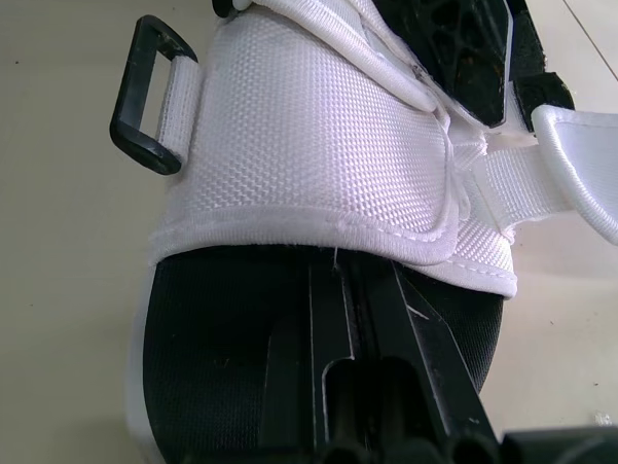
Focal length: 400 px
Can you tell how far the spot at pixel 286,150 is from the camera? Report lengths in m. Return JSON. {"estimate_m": 0.077}
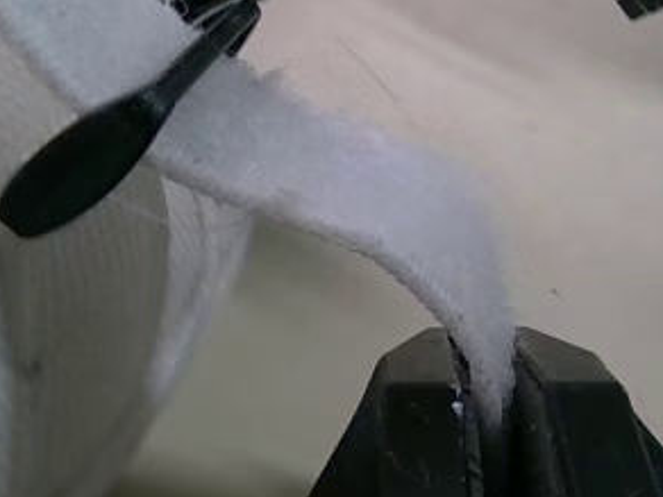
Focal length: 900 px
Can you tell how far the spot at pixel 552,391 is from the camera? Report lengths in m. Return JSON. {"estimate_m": 0.073}
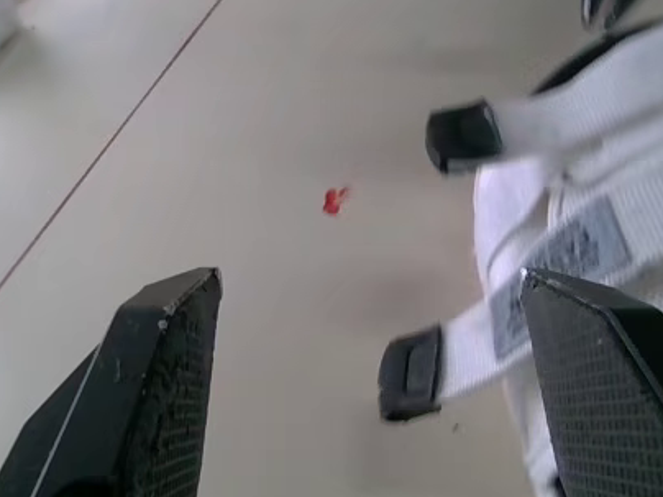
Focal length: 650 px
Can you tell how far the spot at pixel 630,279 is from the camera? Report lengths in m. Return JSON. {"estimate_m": 0.120}
